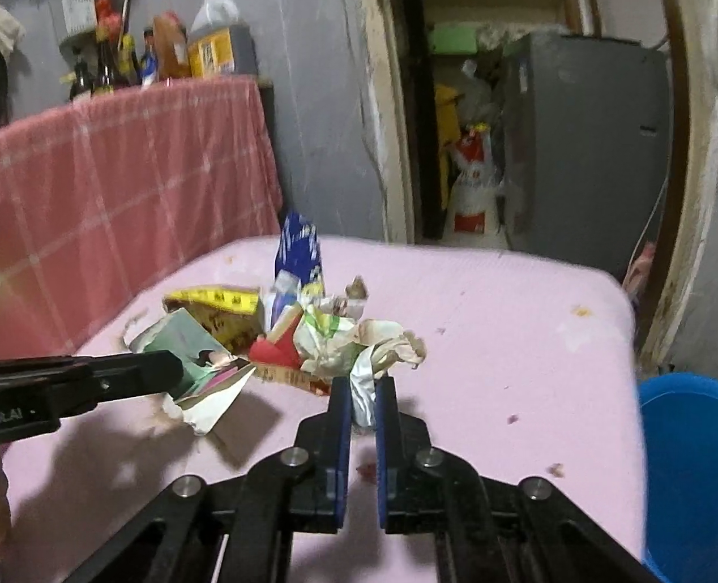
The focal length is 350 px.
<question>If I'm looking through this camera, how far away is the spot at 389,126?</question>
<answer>63.1 cm</answer>
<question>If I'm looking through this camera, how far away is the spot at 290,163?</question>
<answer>71.4 cm</answer>
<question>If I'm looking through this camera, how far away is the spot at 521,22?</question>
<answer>127.2 cm</answer>
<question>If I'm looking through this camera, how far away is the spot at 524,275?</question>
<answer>26.0 cm</answer>
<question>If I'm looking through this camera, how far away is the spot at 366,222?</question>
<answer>74.9 cm</answer>
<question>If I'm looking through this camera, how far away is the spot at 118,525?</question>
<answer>11.2 cm</answer>
